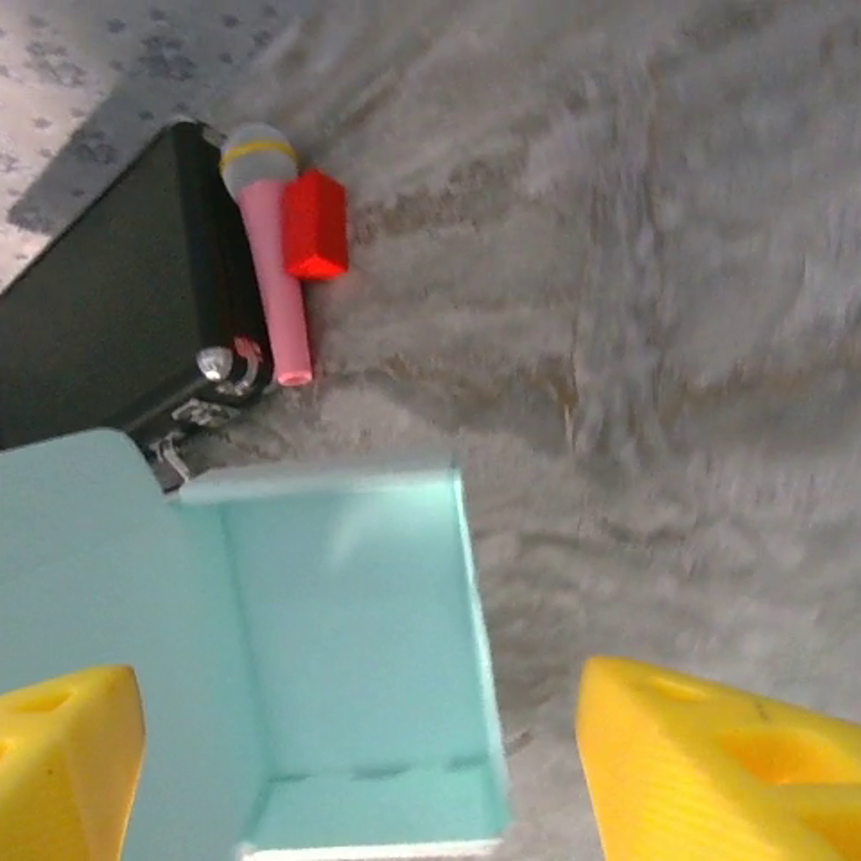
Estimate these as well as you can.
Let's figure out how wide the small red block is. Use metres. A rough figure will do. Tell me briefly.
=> Something like 0.04 meters.
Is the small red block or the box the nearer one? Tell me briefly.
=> Closer: the box
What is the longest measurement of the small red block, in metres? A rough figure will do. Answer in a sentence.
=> It measures roughly 0.07 meters.
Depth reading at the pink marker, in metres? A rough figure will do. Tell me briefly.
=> About 0.45 meters.
